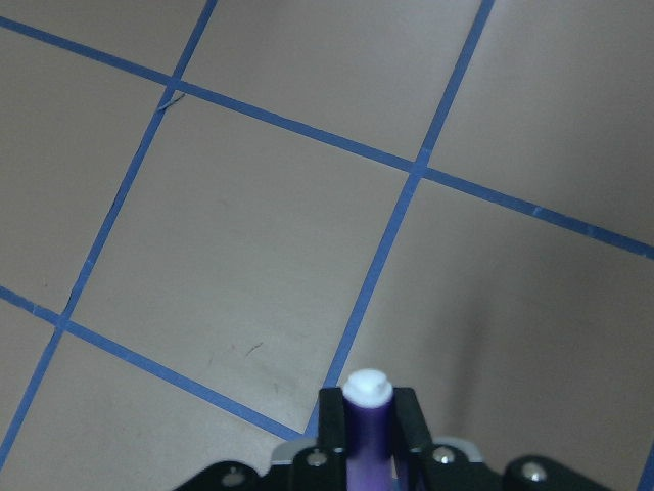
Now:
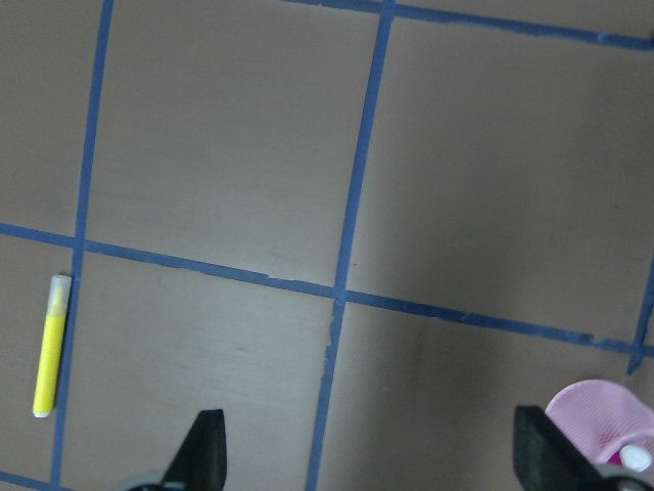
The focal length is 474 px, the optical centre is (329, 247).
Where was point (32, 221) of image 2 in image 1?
[259, 402]
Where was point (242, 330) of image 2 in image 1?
out of view
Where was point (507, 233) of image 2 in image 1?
out of view
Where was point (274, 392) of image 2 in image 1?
out of view
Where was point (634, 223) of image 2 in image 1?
out of view
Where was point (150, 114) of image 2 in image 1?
[424, 322]
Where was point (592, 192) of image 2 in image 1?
out of view
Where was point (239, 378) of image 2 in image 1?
out of view
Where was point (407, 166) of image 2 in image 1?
out of view
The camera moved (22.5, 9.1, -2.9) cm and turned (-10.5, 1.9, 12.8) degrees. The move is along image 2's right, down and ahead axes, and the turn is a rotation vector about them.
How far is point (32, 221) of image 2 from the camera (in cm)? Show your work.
In image 1: (259, 402)
Lens distortion: small
With the camera's turn undone = (259, 402) rotated by (10.5, -1.9, -12.8) degrees = (272, 324)
Shift in x = 272 − 32 = 240 px
Pixels from centre = 272 − 329 = -57 px
Depth = (focal length × move right − pixels from centre × move ahead) / shift = (474 × 22.5 − (-57) × (-2.9)) / 240 = (10665 − 165.3) / 240 = 10499.7 / 240 = 43.7 cm
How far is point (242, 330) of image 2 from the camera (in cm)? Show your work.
In image 1: out of view, so can't triangulate
Depth by eye ≈ 41.9 cm
